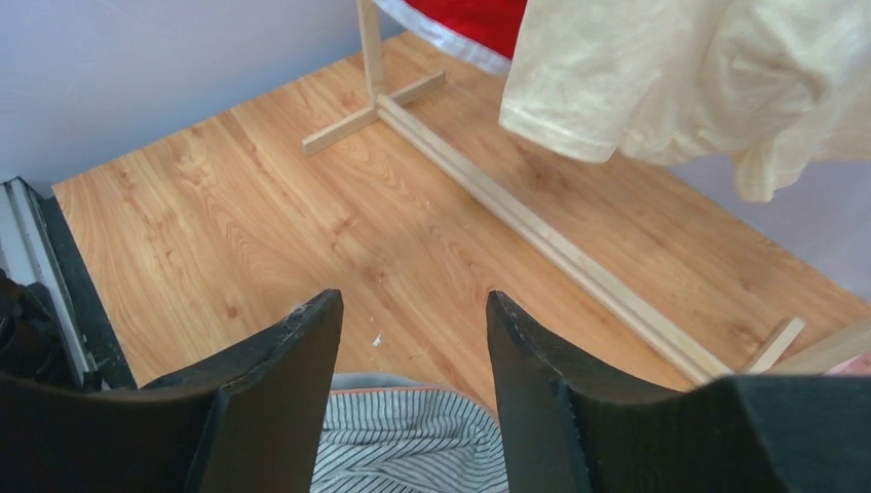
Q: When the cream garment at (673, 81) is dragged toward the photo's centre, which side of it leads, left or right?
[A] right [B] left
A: B
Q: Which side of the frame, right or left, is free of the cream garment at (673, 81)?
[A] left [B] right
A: A
